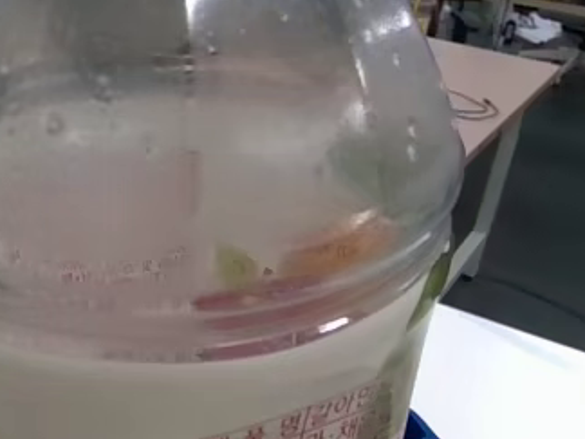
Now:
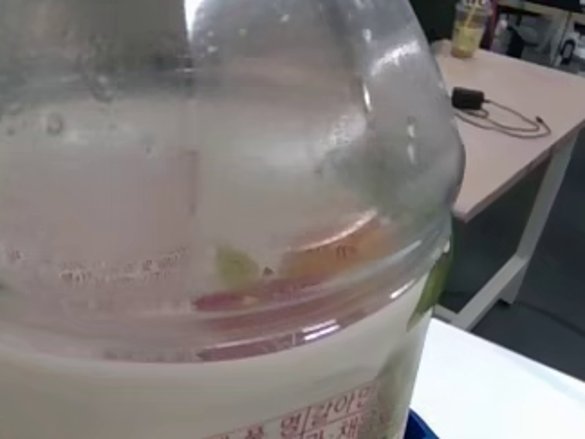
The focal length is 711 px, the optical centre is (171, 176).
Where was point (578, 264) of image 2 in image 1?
[533, 235]
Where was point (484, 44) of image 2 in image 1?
[431, 31]
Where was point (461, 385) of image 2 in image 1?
[433, 349]
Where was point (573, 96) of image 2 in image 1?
[516, 76]
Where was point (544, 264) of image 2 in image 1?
[501, 237]
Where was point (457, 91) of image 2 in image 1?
hidden
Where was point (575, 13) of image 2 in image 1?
out of view
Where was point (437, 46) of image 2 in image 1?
hidden
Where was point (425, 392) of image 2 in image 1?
hidden
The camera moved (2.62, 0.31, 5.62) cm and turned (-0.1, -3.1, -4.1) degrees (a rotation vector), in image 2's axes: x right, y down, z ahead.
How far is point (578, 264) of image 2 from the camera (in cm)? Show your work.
Match in image 1: (533, 235)
Lens distortion: small
With the camera's turn undone = (533, 235) rotated by (0.1, 3.1, 4.1) degrees = (577, 263)
Parallax in x = 577 - 578 = -1 px, too small to triangulate
Depth ≈ 257.0 cm
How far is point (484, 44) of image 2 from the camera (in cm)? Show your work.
Match in image 1: (431, 31)
Lens distortion: small
With the camera's turn undone = (431, 31) rotated by (0.1, 3.1, 4.1) degrees = (486, 47)
Parallax in y = 47 - 44 = 3 px, too small to triangulate
Depth ≈ 249.5 cm
